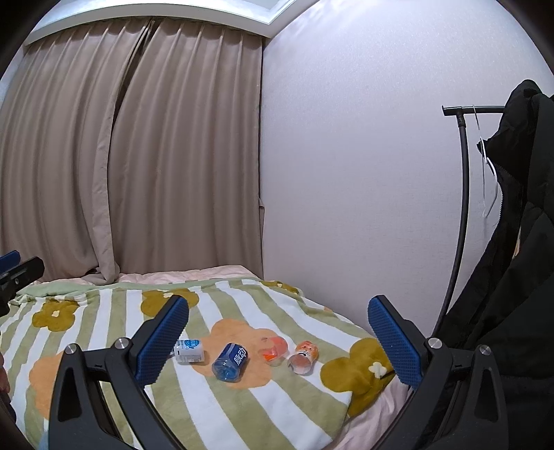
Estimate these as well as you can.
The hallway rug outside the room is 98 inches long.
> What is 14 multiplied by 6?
14 multiplied by 6 is 84.
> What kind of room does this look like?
It looks like a bedroom.
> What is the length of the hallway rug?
98 inches
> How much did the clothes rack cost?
I can't tell the rack's price from a photo.
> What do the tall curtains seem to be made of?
Fabric
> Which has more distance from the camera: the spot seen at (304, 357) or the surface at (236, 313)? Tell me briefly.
Farther: the surface at (236, 313)
